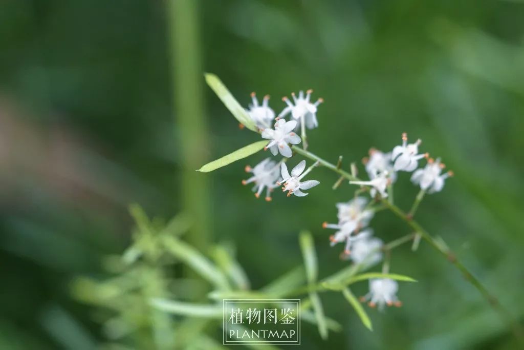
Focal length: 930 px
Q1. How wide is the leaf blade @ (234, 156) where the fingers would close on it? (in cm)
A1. 0.2 cm

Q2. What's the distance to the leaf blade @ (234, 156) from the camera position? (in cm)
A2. 17.4 cm

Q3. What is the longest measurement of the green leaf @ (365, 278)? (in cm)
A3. 1.9 cm

